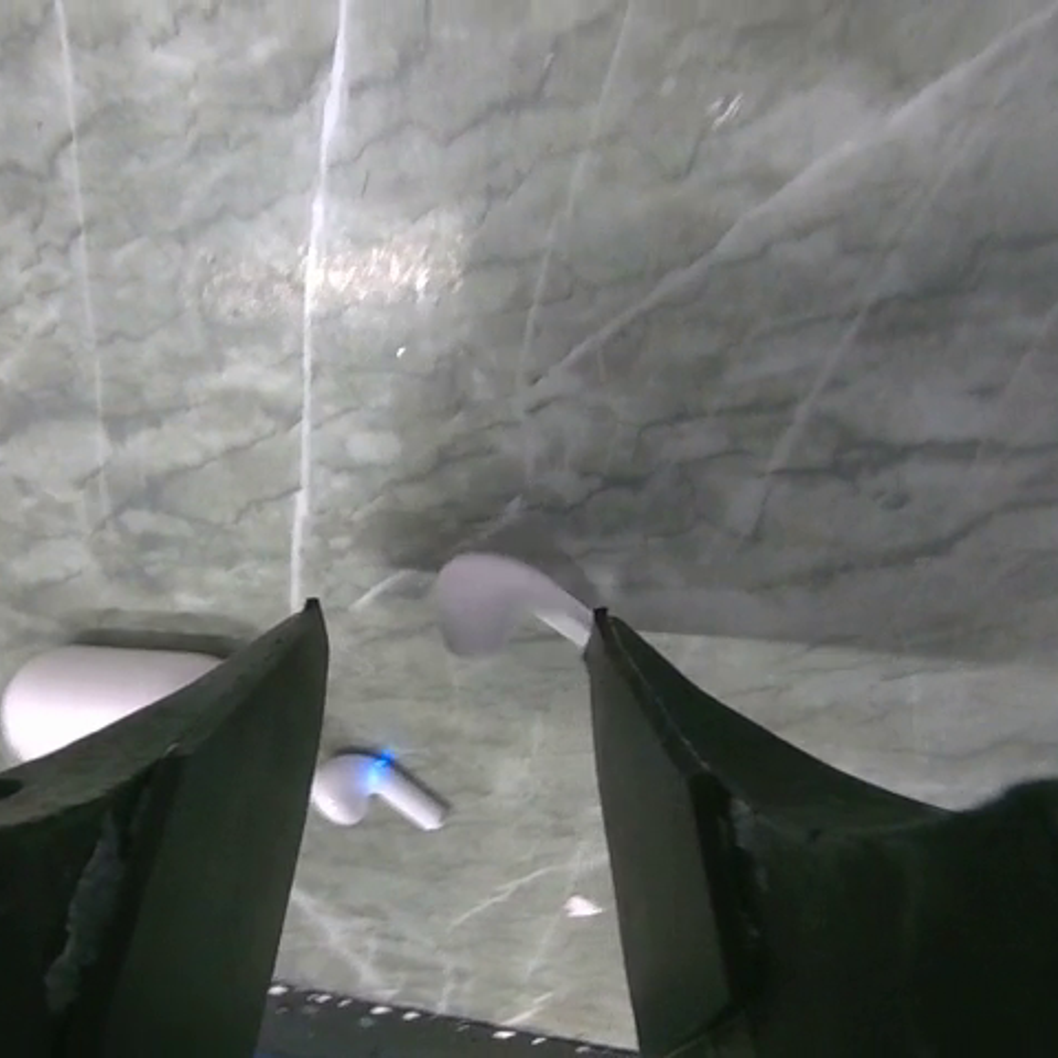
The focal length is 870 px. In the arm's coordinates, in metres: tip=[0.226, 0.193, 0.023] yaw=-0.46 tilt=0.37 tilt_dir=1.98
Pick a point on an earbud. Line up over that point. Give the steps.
Earbud: at (486, 594)
Spot straight below the gripper: (476, 585)
Offset right in the picture: about 0.002 m
Offset up in the picture: about -0.001 m
Picture right, in the arm's axes = (cos(yaw), sin(yaw)) = (cos(-0.46), sin(-0.46)) = (0.896, -0.444)
Picture up, in the arm's axes = (-sin(yaw), cos(yaw)) = (0.444, 0.896)
Move = offset right * picture right + offset up * picture up = 0.002 * (0.896, -0.444) + (-0.001) * (0.444, 0.896) = (0.001, -0.002) m
Target = tip + move = (0.226, 0.193) + (0.001, -0.002) = (0.227, 0.191) m
Distance to move = sqrt(0.001^2 + (-0.002)^2) = 0.002 m
Lined up to begin with (within 0.02 m)? 0.002 < 0.02, so yes
